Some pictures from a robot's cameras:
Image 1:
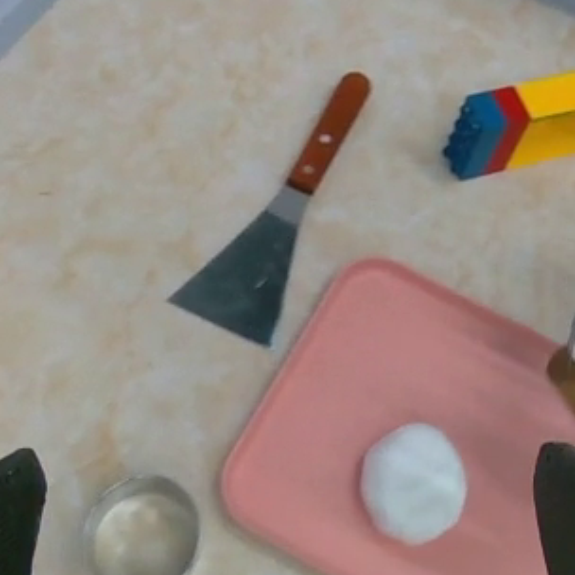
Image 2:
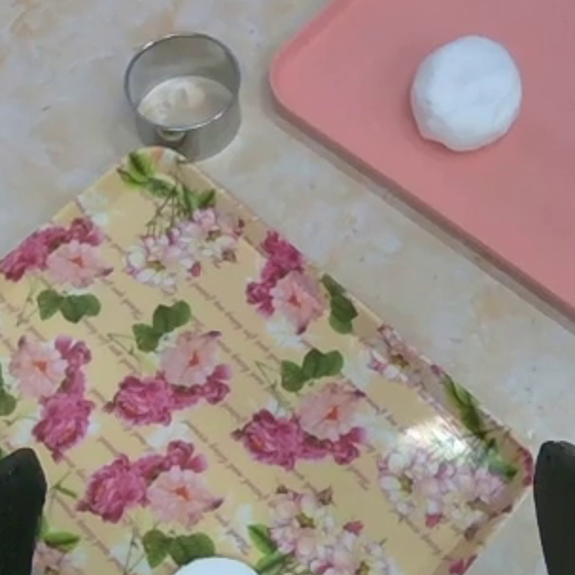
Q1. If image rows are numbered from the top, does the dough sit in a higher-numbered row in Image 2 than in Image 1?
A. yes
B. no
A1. B. no

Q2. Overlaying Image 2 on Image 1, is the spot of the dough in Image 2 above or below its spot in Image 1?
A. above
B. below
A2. A. above

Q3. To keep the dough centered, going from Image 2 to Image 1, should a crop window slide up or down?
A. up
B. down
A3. B. down

